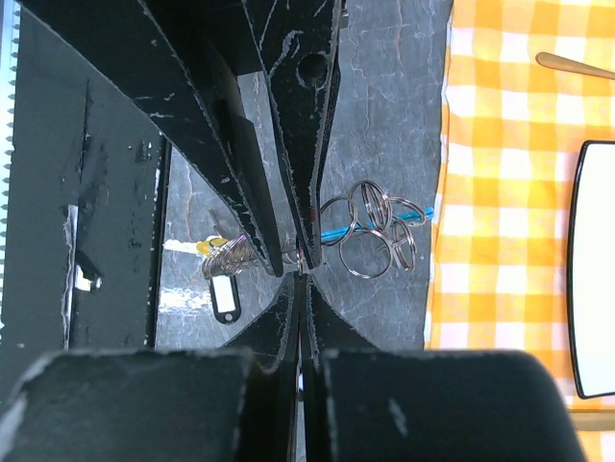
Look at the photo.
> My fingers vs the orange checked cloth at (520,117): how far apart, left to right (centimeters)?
Right 18.8 cm
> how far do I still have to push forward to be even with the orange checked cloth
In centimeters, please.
20.1 cm
